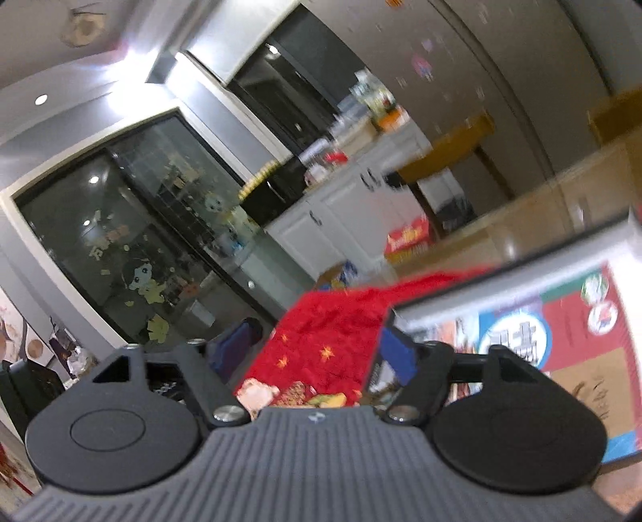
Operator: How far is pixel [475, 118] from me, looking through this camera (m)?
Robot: 0.788 metres.
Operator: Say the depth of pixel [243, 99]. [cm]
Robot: 219.5 centimetres.
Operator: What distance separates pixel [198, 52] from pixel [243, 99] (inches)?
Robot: 24.2 inches.
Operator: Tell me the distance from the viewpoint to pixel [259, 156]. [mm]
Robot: 2372 millimetres.
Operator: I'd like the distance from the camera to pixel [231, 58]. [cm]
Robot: 192.5 centimetres.
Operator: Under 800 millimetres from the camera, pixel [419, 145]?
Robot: No.
